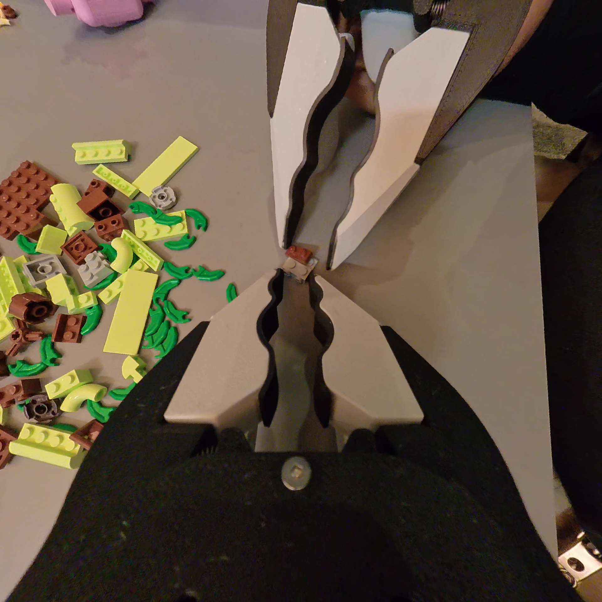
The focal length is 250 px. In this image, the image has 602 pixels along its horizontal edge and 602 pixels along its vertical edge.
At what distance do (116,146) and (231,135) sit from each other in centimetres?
7.6

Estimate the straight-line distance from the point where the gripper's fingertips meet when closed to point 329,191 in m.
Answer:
0.065

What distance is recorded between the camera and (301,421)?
13.8 centimetres

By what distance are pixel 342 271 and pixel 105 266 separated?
0.141m

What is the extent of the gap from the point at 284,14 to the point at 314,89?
0.031m

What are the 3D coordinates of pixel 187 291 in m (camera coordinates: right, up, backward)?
(-0.069, 0.006, -0.154)

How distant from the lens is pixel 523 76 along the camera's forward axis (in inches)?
6.77

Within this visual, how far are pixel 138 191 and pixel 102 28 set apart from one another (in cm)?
15.8

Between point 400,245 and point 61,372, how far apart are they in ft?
0.700

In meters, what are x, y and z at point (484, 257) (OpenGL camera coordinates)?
(0.117, 0.027, -0.161)

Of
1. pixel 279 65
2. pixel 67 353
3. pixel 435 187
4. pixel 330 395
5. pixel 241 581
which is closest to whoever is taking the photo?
pixel 241 581

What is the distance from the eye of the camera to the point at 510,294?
15.5cm

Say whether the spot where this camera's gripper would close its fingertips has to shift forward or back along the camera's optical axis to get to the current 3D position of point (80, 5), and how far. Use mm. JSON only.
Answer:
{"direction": "forward", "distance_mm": 25}

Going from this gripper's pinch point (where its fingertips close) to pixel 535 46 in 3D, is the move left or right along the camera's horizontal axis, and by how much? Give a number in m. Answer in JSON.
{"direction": "right", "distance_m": 0.144}

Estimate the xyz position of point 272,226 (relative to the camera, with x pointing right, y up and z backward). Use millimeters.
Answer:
(-18, 49, -164)

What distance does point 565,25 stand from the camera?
0.473ft

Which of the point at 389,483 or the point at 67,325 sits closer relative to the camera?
the point at 389,483

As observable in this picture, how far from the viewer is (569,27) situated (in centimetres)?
14.4

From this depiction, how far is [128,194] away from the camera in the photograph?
163 mm

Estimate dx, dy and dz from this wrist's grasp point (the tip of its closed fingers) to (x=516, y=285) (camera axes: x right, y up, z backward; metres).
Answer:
(0.133, -0.005, -0.004)

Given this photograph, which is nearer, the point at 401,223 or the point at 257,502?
the point at 257,502

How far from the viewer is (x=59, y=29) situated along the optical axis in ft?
0.657

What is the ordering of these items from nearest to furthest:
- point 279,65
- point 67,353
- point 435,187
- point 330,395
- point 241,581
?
point 241,581
point 330,395
point 279,65
point 67,353
point 435,187

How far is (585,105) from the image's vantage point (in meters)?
0.181

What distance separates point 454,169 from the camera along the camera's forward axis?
0.575 feet

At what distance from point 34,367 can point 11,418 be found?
0.028 m

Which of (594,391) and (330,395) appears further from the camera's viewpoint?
(594,391)
